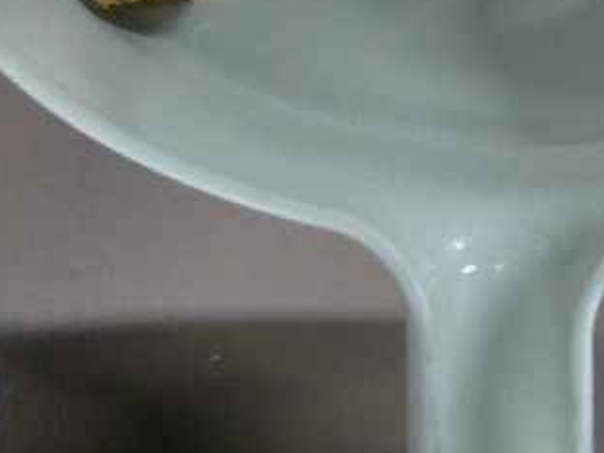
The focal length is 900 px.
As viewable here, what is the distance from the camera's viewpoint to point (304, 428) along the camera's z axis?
0.232 meters

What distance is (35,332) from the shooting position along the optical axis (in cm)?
23.3

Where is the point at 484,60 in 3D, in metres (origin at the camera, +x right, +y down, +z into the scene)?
(0.039, -0.036, 0.192)

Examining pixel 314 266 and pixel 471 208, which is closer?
pixel 471 208

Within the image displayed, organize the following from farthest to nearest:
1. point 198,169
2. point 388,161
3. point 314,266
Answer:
point 314,266 > point 388,161 > point 198,169

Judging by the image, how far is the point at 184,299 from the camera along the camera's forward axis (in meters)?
0.228

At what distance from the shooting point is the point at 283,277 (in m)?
0.224

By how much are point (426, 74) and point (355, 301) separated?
0.201 ft

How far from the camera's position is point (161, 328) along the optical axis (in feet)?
0.754

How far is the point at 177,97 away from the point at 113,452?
0.343ft

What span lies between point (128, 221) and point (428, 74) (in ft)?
0.269

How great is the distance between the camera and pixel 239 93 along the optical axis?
19.0 cm

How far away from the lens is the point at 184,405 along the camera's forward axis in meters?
0.234

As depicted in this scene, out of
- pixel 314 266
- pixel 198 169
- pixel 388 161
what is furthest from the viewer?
pixel 314 266

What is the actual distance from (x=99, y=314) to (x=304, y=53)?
85mm

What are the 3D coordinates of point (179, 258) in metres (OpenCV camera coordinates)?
(-0.029, 0.008, 0.226)

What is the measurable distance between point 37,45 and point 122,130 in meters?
0.022

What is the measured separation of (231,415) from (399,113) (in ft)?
0.299

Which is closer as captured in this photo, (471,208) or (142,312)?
(471,208)

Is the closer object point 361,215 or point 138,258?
point 361,215

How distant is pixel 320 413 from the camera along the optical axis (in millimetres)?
230

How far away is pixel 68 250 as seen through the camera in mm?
228

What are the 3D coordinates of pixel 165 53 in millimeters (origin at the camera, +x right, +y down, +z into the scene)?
(-28, -35, 189)
